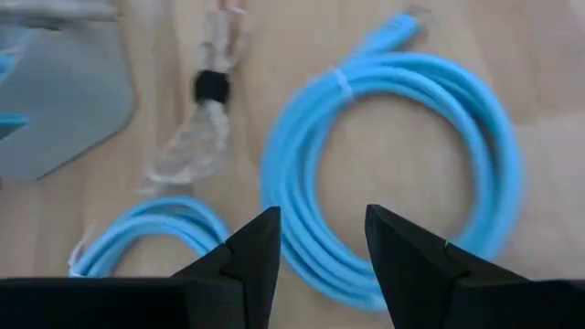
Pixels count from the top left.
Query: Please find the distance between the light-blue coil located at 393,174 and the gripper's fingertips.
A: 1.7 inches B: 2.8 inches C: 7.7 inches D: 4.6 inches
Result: B
